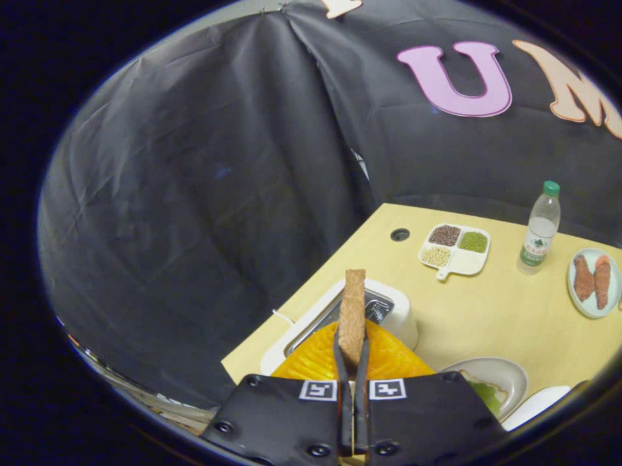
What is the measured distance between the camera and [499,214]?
0.457m

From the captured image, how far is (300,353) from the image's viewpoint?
94mm

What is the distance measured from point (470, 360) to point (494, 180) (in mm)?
537

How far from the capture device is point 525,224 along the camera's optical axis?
0.384 meters

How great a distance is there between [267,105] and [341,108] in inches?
9.39

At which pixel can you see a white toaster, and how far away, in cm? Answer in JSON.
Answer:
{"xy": [395, 312], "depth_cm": 21.2}

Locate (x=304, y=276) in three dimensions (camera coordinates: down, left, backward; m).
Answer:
(0.193, 0.030, -0.810)

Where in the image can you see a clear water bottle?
(540, 226)

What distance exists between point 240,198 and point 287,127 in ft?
0.992

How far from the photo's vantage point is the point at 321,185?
73.6 centimetres

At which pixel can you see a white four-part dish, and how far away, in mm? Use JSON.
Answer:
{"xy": [455, 249], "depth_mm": 397}

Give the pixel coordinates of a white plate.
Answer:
(507,375)

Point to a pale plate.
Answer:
(593, 283)

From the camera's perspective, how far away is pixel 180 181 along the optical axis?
0.529 metres

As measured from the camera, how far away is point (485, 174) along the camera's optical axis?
42.5 centimetres

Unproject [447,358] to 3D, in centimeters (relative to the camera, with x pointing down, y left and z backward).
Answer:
(24.3, -21.2, -23.6)

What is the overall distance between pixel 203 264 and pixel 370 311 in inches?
22.44

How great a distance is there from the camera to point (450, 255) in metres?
0.392

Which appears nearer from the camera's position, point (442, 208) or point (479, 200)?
point (479, 200)

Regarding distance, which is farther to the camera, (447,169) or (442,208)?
(442,208)

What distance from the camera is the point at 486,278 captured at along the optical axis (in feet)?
1.030

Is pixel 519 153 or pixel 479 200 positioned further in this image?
pixel 479 200
